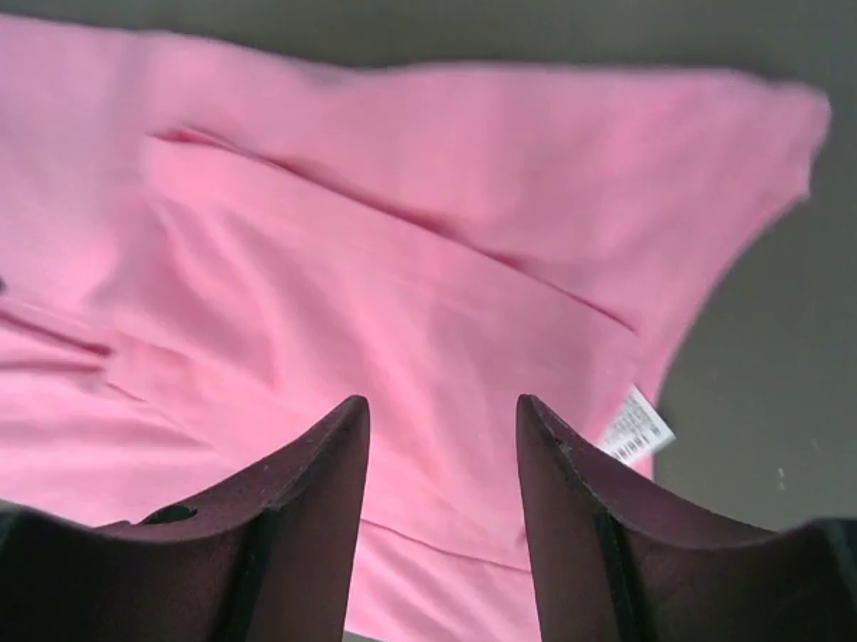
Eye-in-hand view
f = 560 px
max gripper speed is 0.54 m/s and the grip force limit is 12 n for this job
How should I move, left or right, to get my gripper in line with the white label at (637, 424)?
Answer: That's right.
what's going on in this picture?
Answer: a two-fingered black gripper is held over a rumpled, partly folded piece of pink fabric with a small white tag, lying on a dark grey surface.
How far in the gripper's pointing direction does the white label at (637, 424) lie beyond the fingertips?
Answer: 21 millimeters from the fingertips.
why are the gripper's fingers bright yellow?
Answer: they aren't yellow, they're black.
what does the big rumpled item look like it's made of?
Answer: it looks like soft woven or knit fabric.
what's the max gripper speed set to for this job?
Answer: it's set to 0.54 m/s.
